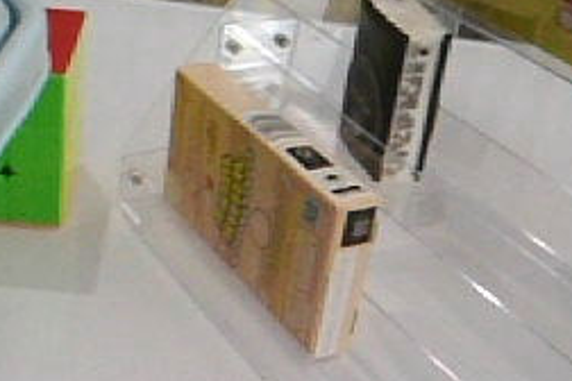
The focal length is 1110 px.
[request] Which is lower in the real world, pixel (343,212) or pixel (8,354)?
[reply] pixel (8,354)
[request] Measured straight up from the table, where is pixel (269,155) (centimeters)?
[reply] 8.4
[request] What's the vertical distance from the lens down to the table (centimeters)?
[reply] 32.1
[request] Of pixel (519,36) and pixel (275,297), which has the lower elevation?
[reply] pixel (275,297)
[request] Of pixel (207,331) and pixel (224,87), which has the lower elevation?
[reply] pixel (207,331)
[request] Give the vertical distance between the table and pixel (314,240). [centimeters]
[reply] 6.4
